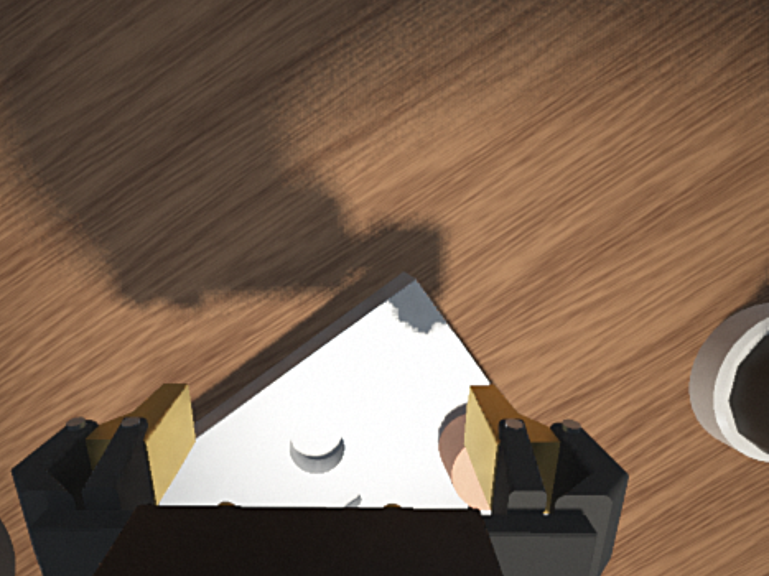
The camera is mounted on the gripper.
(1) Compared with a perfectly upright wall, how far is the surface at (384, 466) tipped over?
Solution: 90°
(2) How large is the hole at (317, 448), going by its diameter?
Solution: 3 centimetres
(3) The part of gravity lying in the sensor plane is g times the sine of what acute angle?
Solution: 11°
